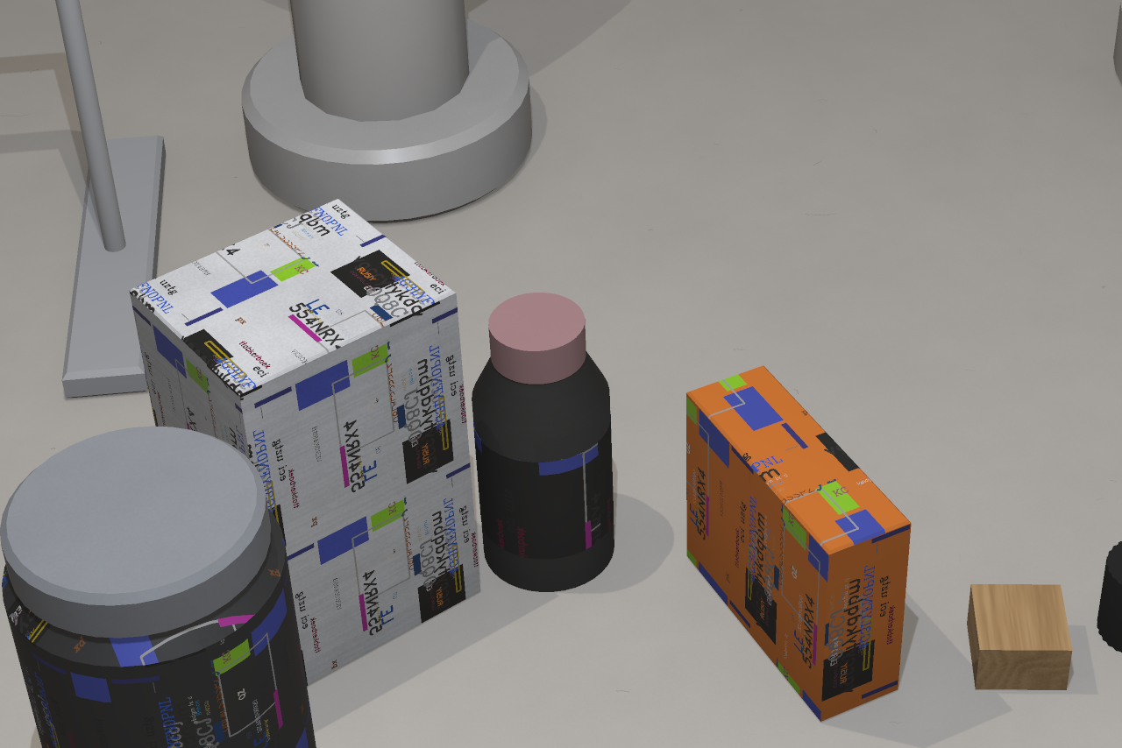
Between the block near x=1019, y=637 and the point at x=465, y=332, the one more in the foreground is the block near x=1019, y=637.
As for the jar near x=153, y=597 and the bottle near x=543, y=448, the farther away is the bottle.
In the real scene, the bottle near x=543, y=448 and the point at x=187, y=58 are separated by 39.1 cm, point to point.
